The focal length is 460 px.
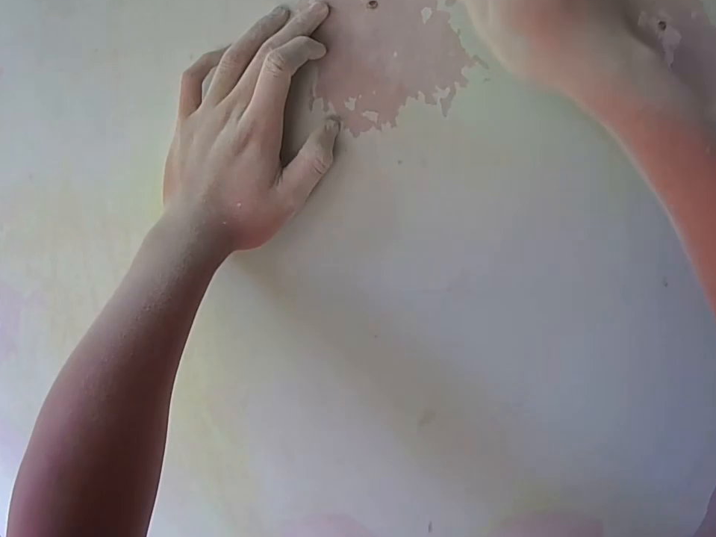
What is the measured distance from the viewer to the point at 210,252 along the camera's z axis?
0.286 meters

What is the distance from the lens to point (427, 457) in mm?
372

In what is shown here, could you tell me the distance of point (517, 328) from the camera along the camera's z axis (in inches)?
12.96

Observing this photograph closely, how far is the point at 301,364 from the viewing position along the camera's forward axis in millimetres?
359

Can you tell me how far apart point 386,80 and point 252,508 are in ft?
1.351

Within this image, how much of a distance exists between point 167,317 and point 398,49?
8.90 inches

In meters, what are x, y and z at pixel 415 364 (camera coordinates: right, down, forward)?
(0.044, 0.074, 0.347)

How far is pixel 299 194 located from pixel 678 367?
34.7 cm

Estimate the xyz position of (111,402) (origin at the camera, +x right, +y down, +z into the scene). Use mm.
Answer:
(-134, 72, 215)

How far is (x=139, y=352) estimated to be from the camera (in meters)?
0.234

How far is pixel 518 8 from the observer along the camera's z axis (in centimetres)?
20.4

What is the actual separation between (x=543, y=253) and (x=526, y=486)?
0.225 meters

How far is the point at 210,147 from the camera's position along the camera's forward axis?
28.0cm

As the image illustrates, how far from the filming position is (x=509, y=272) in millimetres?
319

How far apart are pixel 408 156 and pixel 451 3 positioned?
0.112m

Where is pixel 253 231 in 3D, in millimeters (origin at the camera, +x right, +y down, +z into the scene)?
(-69, -24, 294)

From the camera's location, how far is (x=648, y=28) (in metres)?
0.251
